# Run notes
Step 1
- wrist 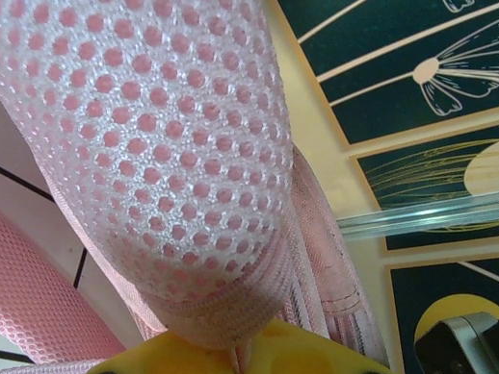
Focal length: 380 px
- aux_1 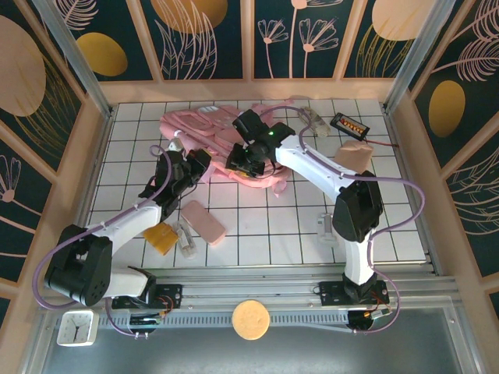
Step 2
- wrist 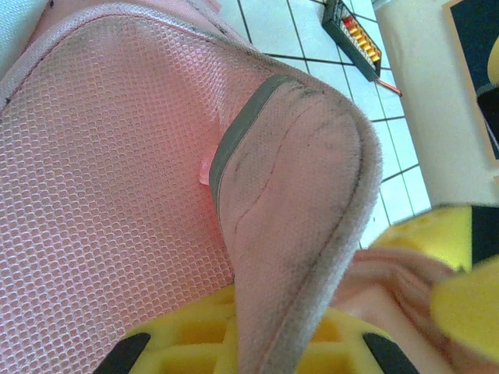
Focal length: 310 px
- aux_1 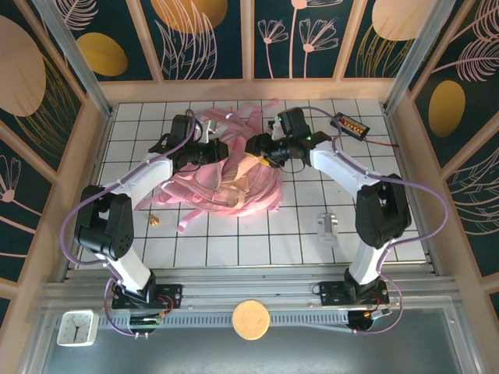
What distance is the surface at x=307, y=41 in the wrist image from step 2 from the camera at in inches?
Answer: 17.3 inches
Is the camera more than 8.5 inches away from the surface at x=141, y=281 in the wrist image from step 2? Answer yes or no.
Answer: no
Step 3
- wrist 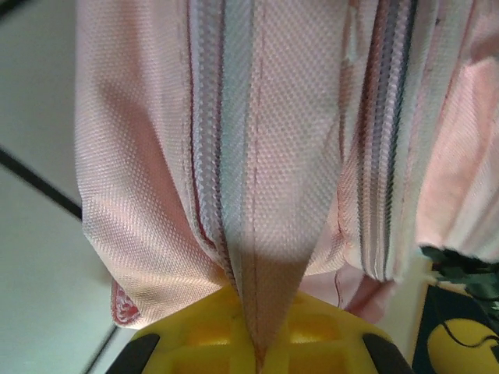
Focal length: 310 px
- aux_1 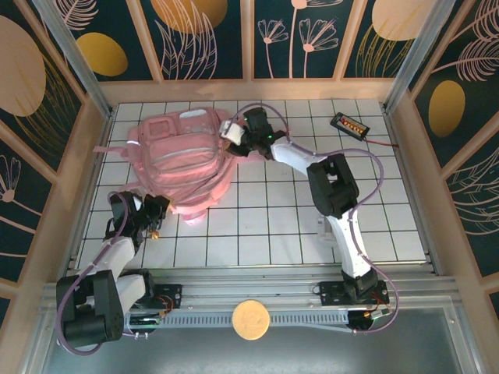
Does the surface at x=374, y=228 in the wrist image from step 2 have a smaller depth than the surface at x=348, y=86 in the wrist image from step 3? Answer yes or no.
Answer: no
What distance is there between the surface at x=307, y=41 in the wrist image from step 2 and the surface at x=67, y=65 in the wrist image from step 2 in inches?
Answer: 14.1 inches
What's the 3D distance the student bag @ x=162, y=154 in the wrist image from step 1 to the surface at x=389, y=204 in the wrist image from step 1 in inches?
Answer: 33.3 inches
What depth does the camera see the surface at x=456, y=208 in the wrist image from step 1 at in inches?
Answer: 31.8 inches
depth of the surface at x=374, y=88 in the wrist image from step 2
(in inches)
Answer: 21.8 inches
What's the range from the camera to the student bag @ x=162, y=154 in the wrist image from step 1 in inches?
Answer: 2.2 inches
